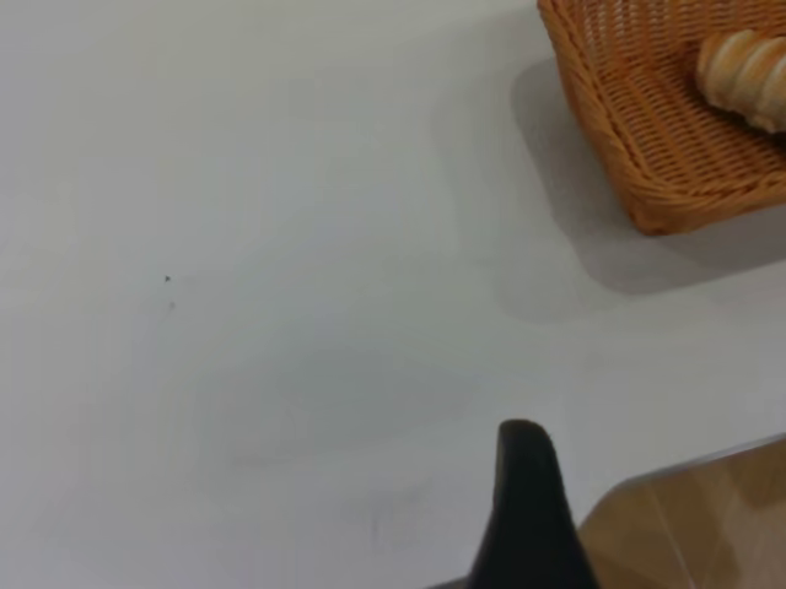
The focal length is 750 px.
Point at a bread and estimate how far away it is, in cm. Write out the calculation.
Pixel: (742, 74)
Edge pixels: (740, 31), (740, 114)
Size in the image = 114 - 31 = 83 px
Real size: about 5.2 cm
Depth = focal length * real size / size in the image = 750 * 5.2 / 83 = 47.0 cm
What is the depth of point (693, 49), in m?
0.532
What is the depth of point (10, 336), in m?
0.471
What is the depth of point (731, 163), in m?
0.489
